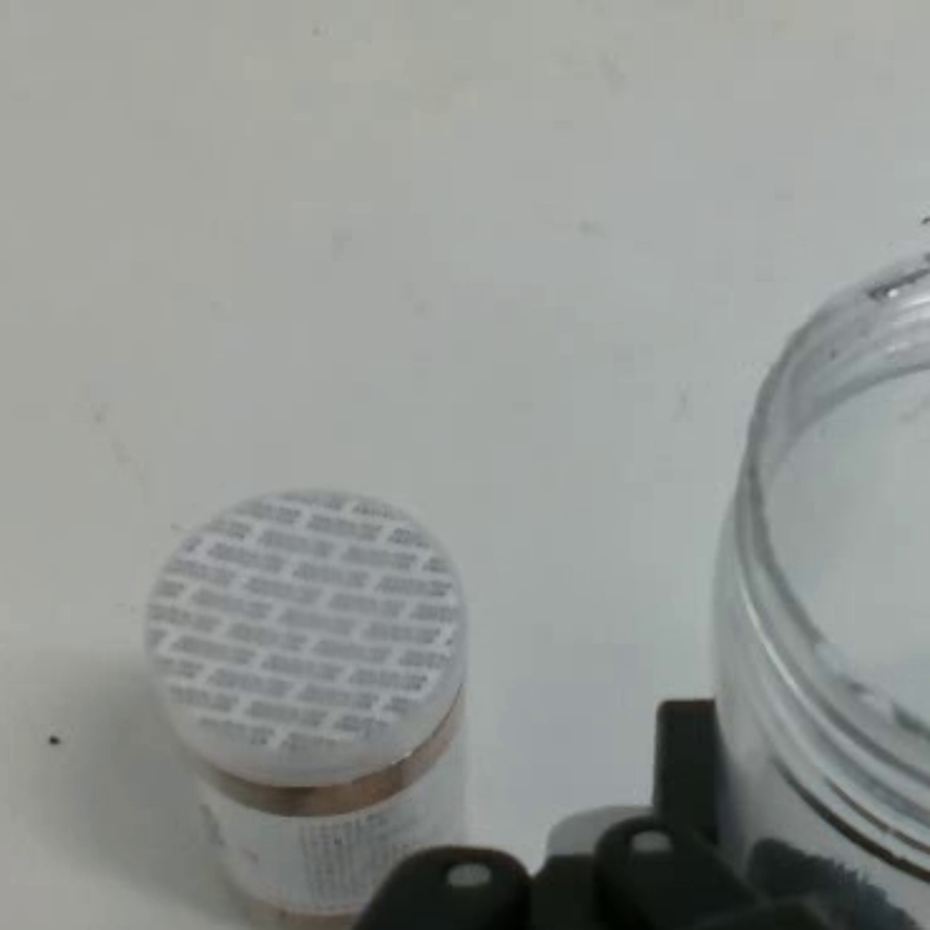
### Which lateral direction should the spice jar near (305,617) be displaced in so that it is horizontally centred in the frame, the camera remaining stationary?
Right.

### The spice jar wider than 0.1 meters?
No.

